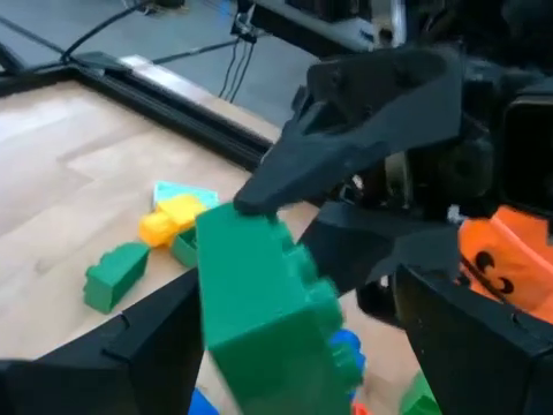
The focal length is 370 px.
the surface at (395, 143) camera distance: 0.124 meters.
true distance the surface at (157, 347) to the surface at (404, 24): 0.142 meters.
the surface at (195, 74) observed depth: 2.820 meters.
the surface at (150, 145) ↔ the surface at (466, 106) distance: 0.377 meters.
the surface at (150, 145) depth estimate: 0.444 meters.
farther target (the surface at (466, 106), the surface at (173, 153)): The surface at (173, 153).
sensor-to-surface at (157, 347) distance: 0.067 meters.
d(the surface at (173, 153), the surface at (395, 143)): 0.369 meters.
